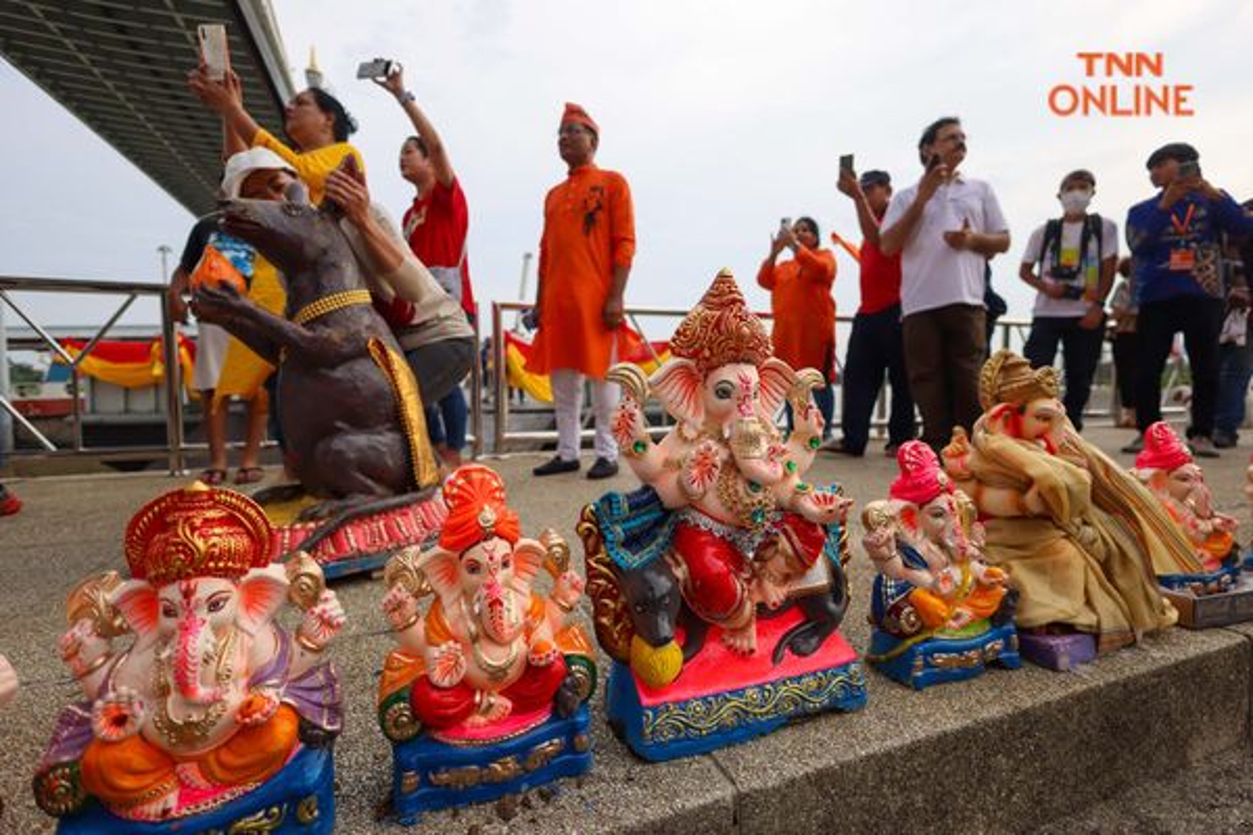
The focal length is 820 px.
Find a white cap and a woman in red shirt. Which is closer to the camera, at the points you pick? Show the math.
White cap: pixel (247, 168), depth: about 253.9 cm
Woman in red shirt: pixel (435, 249), depth: about 387.0 cm
Depths: 253.9 < 387.0
Answer: white cap
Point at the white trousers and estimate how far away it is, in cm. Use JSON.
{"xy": [575, 408], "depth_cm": 445.9}
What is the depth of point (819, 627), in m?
1.775
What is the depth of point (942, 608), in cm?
183.7
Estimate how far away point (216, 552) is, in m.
1.305
